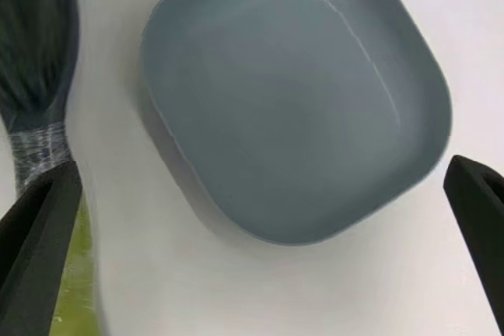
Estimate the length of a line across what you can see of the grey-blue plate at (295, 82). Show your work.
True size: about 13.5 cm
Opposite edges: (182, 153), (411, 19)
Size in pixels = sqrt((411 - 182)^2 + (153 - 19)^2) = 265 px
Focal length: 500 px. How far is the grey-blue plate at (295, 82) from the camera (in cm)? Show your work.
Distance = focal length * true size / size in pixels = 500 * 13.5 / 265 = 25.5 cm
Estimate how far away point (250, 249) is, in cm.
24.3
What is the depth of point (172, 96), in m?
0.239
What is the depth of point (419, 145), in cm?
25.5
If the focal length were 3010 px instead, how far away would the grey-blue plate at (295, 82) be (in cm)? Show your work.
Distance = focal length * true size / size in pixels = 3010 * 13.5 / 265 = 153.3 cm
